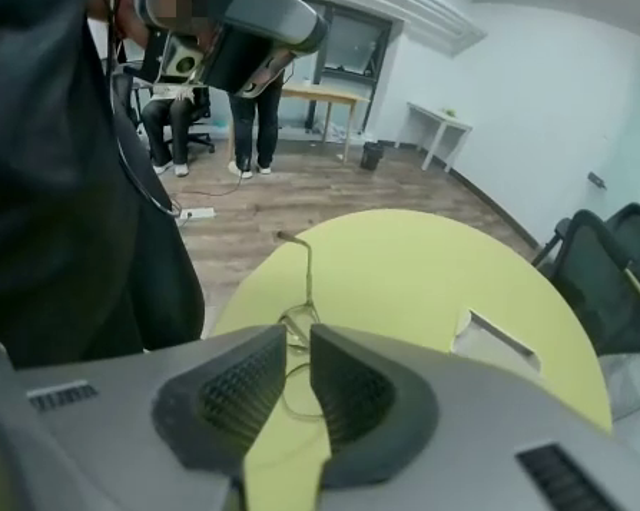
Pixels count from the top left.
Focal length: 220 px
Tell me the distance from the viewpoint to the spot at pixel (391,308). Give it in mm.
Roughly 314 mm from the viewpoint.
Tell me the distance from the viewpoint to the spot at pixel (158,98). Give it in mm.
Roughly 1189 mm from the viewpoint.
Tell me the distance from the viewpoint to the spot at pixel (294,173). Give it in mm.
Roughly 1900 mm from the viewpoint.
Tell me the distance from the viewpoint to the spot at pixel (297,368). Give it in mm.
Roughly 234 mm from the viewpoint.
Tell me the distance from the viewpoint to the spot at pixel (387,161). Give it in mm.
Roughly 2602 mm from the viewpoint.
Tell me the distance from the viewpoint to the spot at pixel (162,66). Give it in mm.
Roughly 102 mm from the viewpoint.
